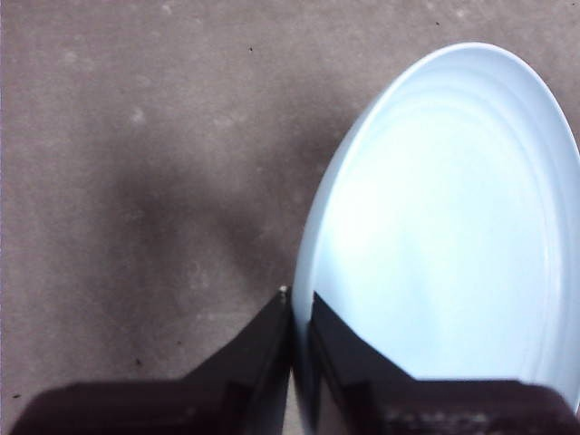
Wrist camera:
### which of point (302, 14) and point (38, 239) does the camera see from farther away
Point (302, 14).

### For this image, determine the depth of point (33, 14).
0.371 meters.

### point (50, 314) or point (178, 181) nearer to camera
Point (50, 314).

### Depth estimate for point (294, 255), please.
0.333 meters.

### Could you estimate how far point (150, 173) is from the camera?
0.337 meters.

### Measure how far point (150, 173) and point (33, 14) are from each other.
0.193 meters.

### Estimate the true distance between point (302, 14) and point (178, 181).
0.237 meters.

